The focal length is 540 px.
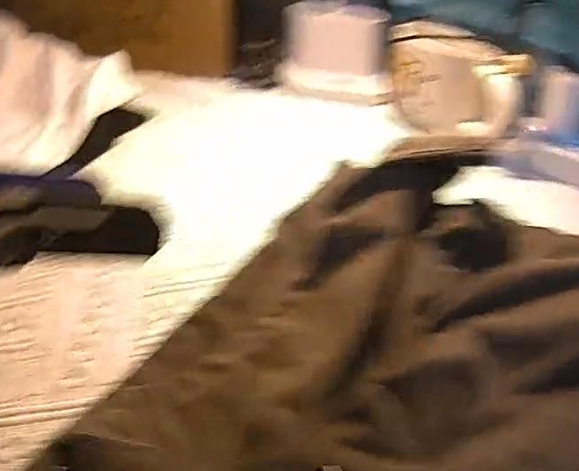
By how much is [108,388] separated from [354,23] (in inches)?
16.17

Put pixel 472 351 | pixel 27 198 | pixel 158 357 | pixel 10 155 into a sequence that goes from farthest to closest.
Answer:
pixel 10 155 > pixel 158 357 > pixel 472 351 > pixel 27 198

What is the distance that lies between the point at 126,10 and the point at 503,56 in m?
0.334

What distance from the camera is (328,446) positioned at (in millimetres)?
162

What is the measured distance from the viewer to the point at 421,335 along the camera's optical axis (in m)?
0.208

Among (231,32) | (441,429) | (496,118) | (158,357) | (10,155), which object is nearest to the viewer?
(441,429)

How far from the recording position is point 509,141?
425 mm

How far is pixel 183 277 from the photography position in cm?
28.2

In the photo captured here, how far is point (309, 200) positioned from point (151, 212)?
0.164 metres

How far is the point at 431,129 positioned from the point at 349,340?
30.1cm

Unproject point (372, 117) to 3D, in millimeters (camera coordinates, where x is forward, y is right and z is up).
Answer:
(473, 75, 105)

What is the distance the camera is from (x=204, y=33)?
1.572ft

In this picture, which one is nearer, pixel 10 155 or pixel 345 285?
pixel 345 285

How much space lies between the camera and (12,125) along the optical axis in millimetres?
373

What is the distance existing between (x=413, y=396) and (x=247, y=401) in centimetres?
6.5

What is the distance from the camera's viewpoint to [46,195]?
0.427 feet

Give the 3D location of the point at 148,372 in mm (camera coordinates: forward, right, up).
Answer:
(217, -59, -57)

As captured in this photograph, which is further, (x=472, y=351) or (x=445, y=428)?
(x=472, y=351)

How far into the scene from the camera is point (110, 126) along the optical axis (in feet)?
1.307

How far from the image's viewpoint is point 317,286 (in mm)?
256

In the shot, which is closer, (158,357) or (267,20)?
(158,357)

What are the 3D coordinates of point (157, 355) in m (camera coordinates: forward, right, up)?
(0.226, -0.057, -0.051)

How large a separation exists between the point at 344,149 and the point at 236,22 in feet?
0.613
